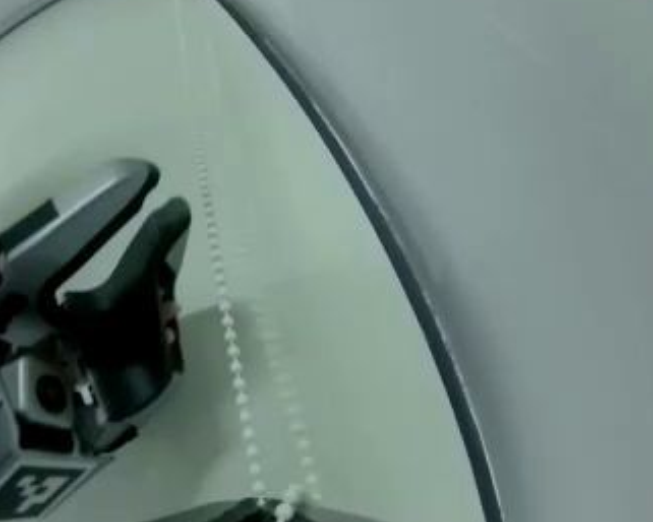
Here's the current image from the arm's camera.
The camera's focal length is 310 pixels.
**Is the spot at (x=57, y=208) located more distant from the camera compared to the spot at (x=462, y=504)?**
no

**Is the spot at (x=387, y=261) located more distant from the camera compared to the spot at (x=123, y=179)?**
yes

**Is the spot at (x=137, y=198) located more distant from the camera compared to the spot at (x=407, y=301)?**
no

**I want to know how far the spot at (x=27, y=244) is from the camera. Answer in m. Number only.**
0.094

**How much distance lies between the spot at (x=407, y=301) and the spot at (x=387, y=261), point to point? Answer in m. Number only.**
0.044

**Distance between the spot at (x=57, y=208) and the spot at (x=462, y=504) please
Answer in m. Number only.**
0.348

